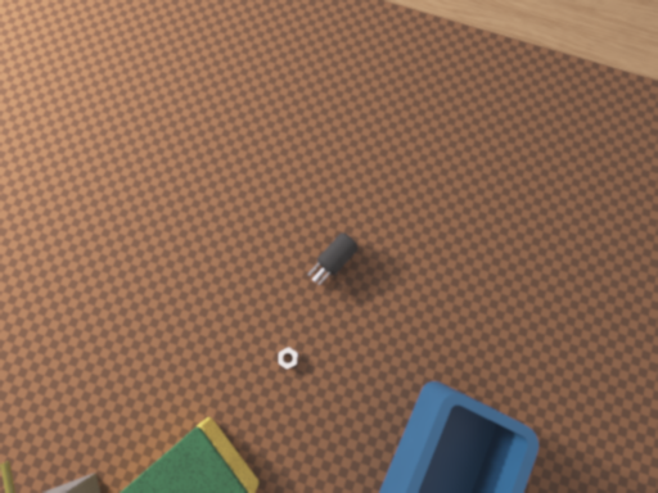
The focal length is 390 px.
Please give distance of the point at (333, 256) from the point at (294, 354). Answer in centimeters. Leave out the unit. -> 9.7
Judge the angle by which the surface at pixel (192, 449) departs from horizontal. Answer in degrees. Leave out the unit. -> 0
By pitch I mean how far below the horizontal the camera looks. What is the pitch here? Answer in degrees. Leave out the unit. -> 79
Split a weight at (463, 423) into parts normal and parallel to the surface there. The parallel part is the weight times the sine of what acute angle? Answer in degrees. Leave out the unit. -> 0
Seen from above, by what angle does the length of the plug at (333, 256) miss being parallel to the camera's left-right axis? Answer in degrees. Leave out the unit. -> 48
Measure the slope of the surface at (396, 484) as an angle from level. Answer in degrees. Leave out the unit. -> 90
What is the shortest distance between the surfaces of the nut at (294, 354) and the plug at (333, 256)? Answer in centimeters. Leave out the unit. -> 6.4
